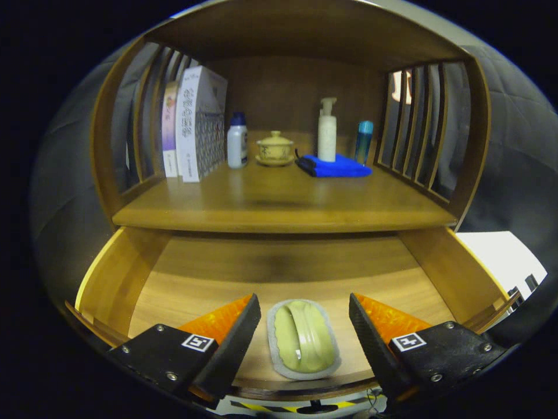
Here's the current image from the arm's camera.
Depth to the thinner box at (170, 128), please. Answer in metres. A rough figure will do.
~0.29 m
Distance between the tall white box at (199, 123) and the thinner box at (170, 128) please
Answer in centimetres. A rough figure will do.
~8 cm
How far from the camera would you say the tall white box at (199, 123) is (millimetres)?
~271 mm
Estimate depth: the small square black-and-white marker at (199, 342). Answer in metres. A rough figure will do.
~0.06 m
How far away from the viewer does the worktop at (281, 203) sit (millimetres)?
~243 mm
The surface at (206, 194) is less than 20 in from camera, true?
Yes
